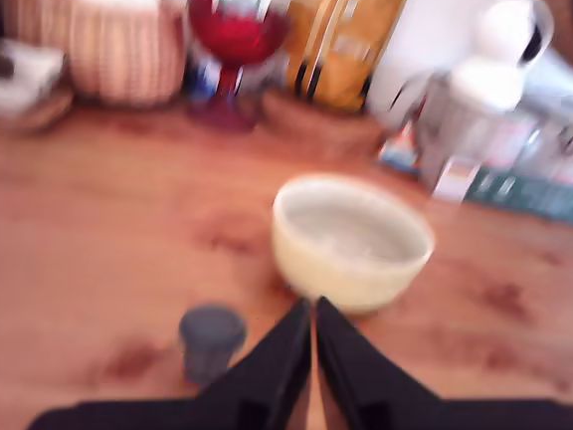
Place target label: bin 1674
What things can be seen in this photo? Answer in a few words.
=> Bowl, small grey cup-shaped item, red glass, woven basket, table
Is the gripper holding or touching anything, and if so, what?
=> The gripper does not appear to be holding anything.
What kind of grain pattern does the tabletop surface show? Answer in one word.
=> Wood
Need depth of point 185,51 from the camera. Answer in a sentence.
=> In this image, the depth of point 185,51 is roughly 59.1cm.
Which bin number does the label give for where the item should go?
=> The label says the item should go in bin 1674.
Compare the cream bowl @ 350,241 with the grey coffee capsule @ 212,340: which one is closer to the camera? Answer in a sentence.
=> Out of the cream bowl @ 350,241 and the grey coffee capsule @ 212,340, closest to the camera is the grey coffee capsule.
